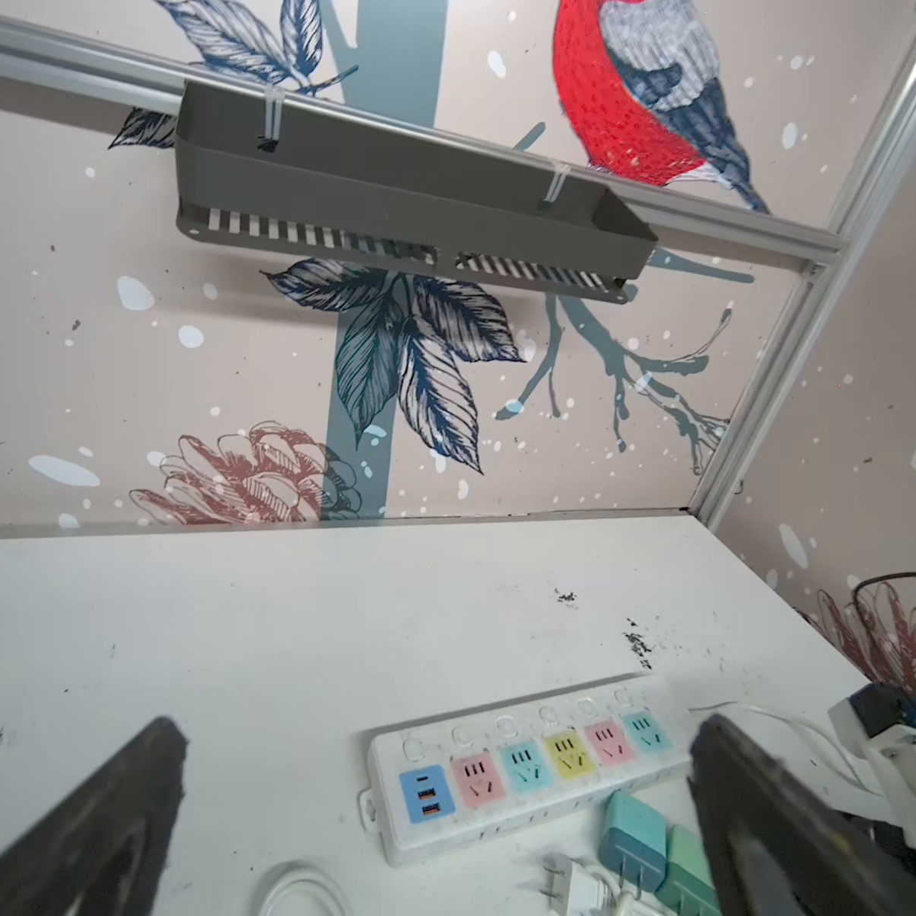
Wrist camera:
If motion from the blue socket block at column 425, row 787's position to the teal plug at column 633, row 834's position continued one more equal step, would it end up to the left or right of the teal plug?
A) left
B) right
B
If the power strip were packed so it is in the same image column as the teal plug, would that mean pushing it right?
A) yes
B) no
A
